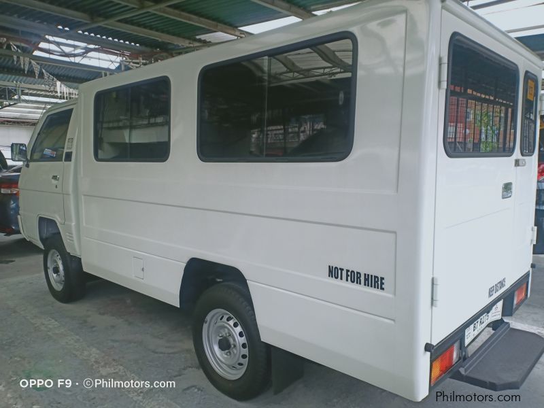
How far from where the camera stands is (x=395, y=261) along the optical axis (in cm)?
200

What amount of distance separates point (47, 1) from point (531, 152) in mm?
5411

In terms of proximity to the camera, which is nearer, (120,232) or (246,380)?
(246,380)

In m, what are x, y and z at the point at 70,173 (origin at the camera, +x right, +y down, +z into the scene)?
(-1.96, -0.29, 4.25)

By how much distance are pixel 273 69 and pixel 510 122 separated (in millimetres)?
1598

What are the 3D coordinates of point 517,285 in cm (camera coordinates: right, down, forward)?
(172, 57, 305)

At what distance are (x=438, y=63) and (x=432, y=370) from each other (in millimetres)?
1412

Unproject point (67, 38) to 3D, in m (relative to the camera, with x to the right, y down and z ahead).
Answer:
(-3.05, -2.47, 6.51)

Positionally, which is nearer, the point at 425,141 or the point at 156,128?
the point at 425,141

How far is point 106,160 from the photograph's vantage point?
3.85 metres

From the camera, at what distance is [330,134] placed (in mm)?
2268

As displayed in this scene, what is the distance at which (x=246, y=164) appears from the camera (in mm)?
2646

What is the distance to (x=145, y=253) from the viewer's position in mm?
3426

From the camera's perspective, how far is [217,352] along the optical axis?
3.02 meters

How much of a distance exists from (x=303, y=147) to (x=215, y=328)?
1436mm

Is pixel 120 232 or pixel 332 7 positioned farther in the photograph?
pixel 332 7

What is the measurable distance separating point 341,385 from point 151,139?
2293 mm

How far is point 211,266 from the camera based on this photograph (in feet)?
9.87

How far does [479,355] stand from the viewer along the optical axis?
254cm

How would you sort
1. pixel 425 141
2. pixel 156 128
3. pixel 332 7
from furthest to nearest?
pixel 332 7
pixel 156 128
pixel 425 141

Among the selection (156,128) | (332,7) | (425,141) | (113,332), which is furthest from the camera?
(332,7)

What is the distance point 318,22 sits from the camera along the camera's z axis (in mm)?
2285

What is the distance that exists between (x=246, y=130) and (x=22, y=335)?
296 centimetres
